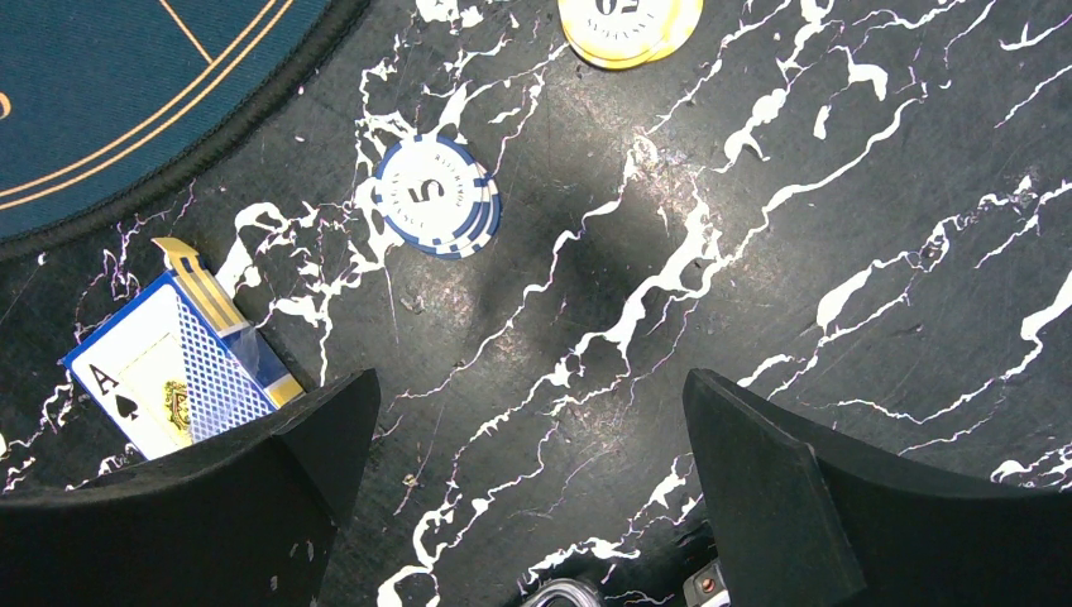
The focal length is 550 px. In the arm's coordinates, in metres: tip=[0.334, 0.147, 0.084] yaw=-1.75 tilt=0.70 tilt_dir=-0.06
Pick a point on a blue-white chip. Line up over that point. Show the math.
Blue-white chip: pixel (436, 195)
Where the gripper would land: (547, 326)
Offset right in the picture ≈ -0.040 m
Offset up in the picture ≈ 0.051 m
Picture right, in the arm's axes = (cos(yaw), sin(yaw)) = (cos(-1.75), sin(-1.75)) = (-0.178, -0.984)
Picture up, in the arm's axes = (-sin(yaw), cos(yaw)) = (0.984, -0.178)
Move = offset right · picture right + offset up · picture up = -0.040 · (-0.178, -0.984) + 0.051 · (0.984, -0.178) = (0.057, 0.030) m
New position = tip + move = (0.334, 0.147) + (0.057, 0.030) = (0.391, 0.177) m
Length of the move = √(0.057² + 0.030²) = 0.064 m
Already lined up (within 0.02 m)? 0.064 ≥ 0.02, so no
